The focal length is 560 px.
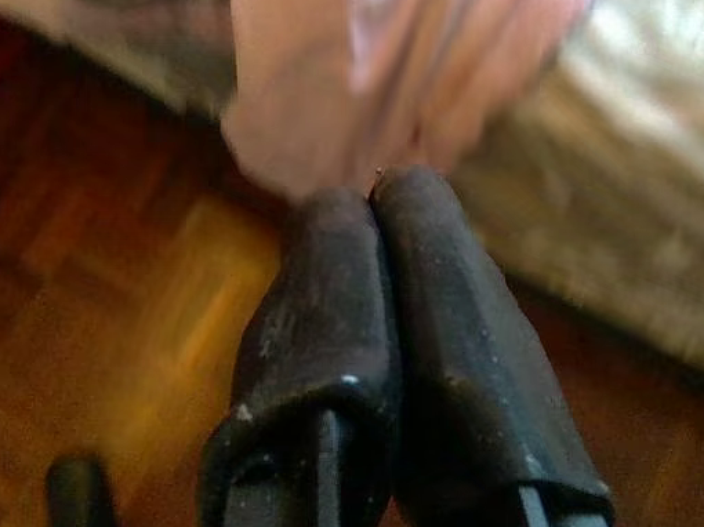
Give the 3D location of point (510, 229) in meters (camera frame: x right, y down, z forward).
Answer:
(0.132, -0.029, 0.459)

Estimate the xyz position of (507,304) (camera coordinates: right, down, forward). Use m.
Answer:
(0.018, 0.005, 0.065)

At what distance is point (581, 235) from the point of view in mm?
423

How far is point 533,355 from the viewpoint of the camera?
6.3 centimetres

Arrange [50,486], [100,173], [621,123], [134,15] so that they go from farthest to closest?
[100,173]
[50,486]
[134,15]
[621,123]

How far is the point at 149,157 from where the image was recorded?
80.7 cm

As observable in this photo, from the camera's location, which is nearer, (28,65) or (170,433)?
(170,433)

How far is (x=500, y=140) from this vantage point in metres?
0.371

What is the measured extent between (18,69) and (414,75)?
762mm

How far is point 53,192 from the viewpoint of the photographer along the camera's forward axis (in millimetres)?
811

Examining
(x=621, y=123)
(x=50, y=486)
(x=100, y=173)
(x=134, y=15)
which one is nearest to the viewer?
(x=621, y=123)

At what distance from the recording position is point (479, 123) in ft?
1.207

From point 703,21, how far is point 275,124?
0.911ft

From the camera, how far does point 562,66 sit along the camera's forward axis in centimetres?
33.2

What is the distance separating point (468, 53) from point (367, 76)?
0.216ft

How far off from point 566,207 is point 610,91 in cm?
9.7

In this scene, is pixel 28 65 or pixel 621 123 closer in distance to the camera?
pixel 621 123

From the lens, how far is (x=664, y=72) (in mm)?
324

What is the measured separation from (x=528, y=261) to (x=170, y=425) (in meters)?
0.479

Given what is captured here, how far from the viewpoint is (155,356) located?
70.8 centimetres

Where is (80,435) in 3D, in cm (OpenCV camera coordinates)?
(-34.0, 21.4, 69.2)

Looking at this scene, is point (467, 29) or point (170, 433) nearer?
point (467, 29)

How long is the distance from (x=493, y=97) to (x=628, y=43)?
8.6 cm
